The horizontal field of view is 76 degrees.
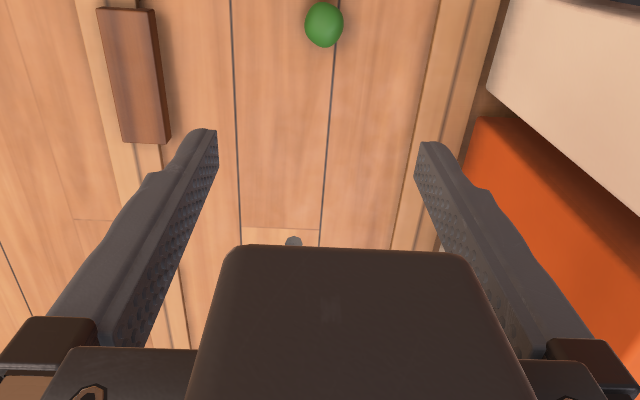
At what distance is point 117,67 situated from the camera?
41.9 centimetres

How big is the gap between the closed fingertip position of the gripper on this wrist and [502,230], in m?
0.08

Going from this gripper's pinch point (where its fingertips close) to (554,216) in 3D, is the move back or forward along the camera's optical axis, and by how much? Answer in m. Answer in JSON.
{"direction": "forward", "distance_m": 0.154}

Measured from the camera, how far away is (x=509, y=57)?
1.327ft

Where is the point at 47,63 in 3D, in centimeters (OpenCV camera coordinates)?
(-29.2, -14.6, 43.7)

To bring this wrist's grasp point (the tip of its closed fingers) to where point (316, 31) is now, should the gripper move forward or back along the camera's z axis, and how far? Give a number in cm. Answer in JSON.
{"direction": "forward", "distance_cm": 22.8}

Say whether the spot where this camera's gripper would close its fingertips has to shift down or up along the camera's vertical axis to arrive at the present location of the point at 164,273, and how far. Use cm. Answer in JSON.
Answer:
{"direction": "down", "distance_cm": 3.8}

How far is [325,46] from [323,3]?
3.9 centimetres

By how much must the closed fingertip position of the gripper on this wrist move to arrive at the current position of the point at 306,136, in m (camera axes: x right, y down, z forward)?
(-0.016, -0.057, 0.320)

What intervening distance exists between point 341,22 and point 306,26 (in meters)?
0.03

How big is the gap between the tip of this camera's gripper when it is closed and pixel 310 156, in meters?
0.34

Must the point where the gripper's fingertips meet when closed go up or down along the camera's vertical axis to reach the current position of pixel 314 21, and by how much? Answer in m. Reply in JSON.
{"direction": "up", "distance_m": 0.153}

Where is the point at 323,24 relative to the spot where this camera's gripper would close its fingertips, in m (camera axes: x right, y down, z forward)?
(0.004, -0.149, 0.223)

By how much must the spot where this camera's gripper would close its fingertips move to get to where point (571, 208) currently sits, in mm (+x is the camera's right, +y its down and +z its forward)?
(191, 25, 141)

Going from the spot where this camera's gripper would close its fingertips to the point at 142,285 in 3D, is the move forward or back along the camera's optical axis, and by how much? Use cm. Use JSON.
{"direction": "back", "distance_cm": 7.7}

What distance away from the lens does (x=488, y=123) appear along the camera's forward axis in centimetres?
45.4

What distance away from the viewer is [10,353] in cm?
6.8

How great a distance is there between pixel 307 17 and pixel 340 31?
35mm

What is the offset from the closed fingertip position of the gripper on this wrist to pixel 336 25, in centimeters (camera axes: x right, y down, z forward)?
(1.6, -14.9, 22.4)

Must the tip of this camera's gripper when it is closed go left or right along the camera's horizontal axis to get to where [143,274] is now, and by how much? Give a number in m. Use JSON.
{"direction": "left", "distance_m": 0.039}
